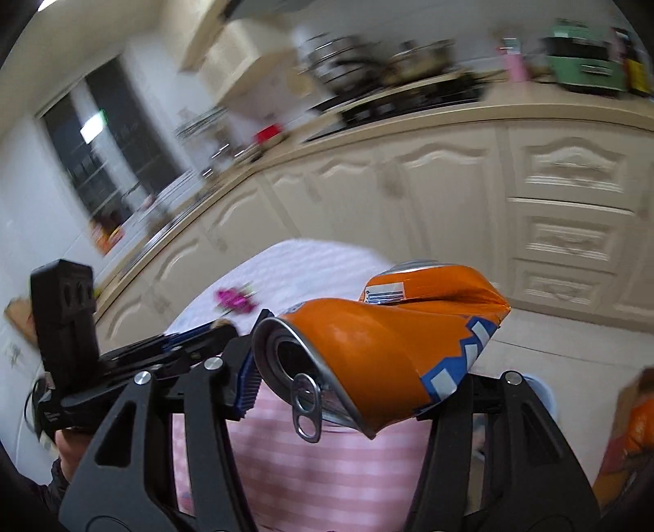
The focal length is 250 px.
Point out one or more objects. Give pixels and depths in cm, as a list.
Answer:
- magenta wrapper [235, 301]: 39.4 cm
- white cloth [311, 270]: 40.7 cm
- orange can [380, 352]: 6.2 cm

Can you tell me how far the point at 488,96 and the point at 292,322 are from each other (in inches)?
30.72

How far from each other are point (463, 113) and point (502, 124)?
0.339 feet

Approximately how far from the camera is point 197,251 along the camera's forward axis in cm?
117.4

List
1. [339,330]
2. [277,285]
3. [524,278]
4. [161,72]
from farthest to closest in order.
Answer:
[161,72] > [524,278] > [277,285] > [339,330]

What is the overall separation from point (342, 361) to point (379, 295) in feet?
0.16

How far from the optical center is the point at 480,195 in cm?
62.6

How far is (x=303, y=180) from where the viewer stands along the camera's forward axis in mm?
1137

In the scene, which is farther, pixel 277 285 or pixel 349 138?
pixel 349 138

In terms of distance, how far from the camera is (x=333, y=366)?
0.198ft

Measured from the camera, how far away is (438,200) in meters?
0.75

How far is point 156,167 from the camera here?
1475 mm

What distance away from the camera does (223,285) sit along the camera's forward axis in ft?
1.71

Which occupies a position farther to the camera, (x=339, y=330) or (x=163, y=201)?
(x=163, y=201)

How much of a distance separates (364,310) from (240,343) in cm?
5.6

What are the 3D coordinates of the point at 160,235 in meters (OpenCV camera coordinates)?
(-0.980, -0.096, 1.229)

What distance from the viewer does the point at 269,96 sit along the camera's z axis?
63.56 inches

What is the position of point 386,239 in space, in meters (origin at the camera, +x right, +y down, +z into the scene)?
(0.247, -0.057, 1.061)
